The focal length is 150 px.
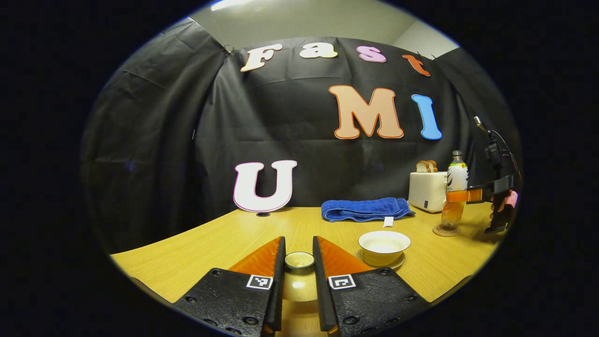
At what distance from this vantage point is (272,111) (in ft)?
2.488

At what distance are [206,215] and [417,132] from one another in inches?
50.03

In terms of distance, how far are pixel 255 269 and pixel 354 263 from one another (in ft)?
0.236

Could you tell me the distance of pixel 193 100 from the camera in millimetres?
558

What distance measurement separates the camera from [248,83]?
0.761 metres

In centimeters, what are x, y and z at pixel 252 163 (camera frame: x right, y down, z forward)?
(-26.1, -5.0, 78.5)

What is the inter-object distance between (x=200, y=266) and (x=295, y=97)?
867 mm

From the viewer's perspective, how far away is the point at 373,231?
369mm

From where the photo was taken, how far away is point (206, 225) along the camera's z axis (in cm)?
39.3

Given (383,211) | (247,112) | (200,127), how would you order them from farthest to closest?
(247,112), (200,127), (383,211)

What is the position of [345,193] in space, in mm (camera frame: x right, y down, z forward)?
(234, 130, 732)

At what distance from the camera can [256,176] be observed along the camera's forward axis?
0.741 meters

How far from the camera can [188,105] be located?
533 mm

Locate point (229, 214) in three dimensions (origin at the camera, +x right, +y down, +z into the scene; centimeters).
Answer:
(-29.9, 20.8, 55.8)

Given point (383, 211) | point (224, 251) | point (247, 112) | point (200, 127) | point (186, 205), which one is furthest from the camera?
point (247, 112)

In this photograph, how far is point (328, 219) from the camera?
1.642 feet

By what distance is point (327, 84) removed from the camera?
68.0 centimetres

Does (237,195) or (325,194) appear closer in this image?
(237,195)

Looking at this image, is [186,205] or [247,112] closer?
[186,205]

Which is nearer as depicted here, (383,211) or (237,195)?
(383,211)

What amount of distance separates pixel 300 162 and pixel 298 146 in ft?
0.316

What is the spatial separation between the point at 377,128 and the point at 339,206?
1.565 feet

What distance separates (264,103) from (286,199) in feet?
1.997
